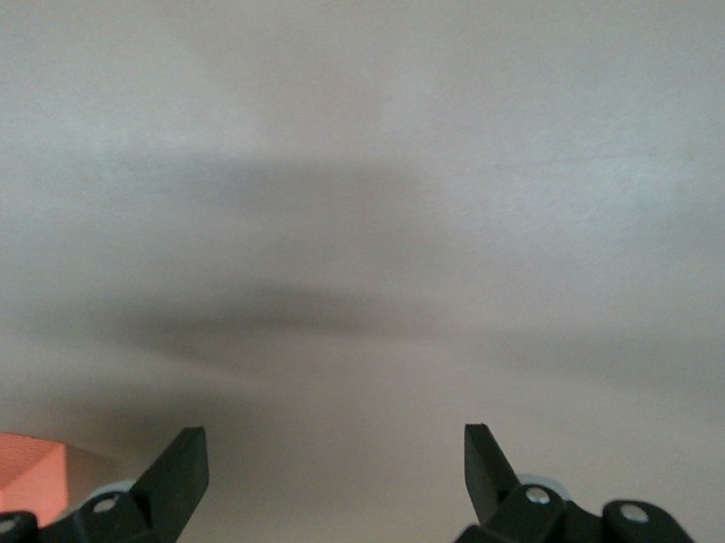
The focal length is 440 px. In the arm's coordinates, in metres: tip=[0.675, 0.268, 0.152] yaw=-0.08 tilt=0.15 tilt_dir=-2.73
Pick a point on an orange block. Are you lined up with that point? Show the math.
Orange block: at (34, 475)
Spot straight below the gripper: (377, 314)
Gap right in the image ≈ -0.270 m
Gap up in the image ≈ -0.130 m
Image right, in the arm's axes = (cos(yaw), sin(yaw)) = (cos(-0.08), sin(-0.08)) = (0.997, -0.080)
Image up, in the arm's axes = (-sin(yaw), cos(yaw)) = (0.080, 0.997)
Move = gap right * image right + gap up * image up = -0.270 * (0.997, -0.080) + (-0.130) * (0.080, 0.997) = (-0.280, -0.108) m
Target = tip + move = (0.675, 0.268) + (-0.280, -0.108) = (0.395, 0.160) m
Length of the move = sqrt((-0.280)^2 + (-0.108)^2) = 0.300 m
Lined up (within 0.02 m)? 0.300 >= 0.02, so no
